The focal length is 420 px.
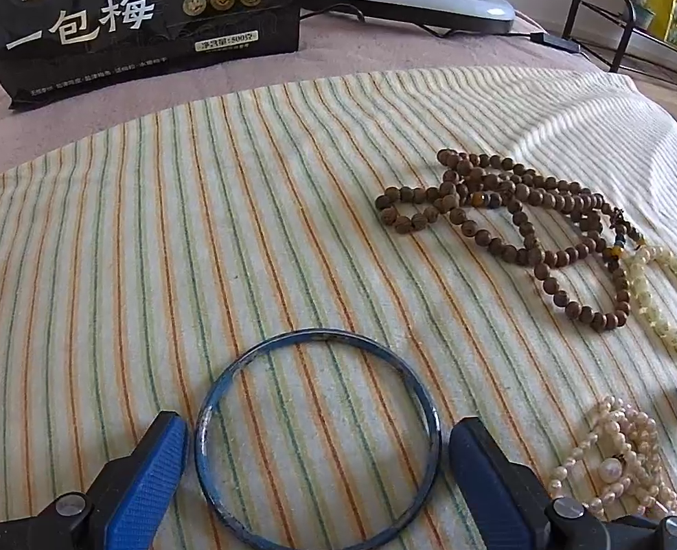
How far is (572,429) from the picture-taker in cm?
11.8

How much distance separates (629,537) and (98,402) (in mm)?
146

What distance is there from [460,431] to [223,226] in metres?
0.11

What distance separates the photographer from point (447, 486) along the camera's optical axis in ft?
0.35

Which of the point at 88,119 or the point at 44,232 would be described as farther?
the point at 88,119

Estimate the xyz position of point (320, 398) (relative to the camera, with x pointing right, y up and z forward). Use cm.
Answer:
(-0.5, -3.6, 12.0)

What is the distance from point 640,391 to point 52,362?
214mm

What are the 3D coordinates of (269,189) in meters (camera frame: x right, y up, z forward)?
(-0.029, 0.036, 0.176)

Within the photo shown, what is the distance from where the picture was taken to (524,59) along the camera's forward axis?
334 mm

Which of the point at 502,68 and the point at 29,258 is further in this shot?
the point at 502,68

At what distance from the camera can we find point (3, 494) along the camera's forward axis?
0.09 meters

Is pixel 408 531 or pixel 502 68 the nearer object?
pixel 408 531

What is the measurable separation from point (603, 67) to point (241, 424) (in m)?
1.97

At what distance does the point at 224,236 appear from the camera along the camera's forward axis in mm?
157

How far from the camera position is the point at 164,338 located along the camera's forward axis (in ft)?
0.42

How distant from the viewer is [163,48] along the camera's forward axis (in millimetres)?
250

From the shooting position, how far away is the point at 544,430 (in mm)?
117

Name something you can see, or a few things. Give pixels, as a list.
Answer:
- blue bangle (317, 444)
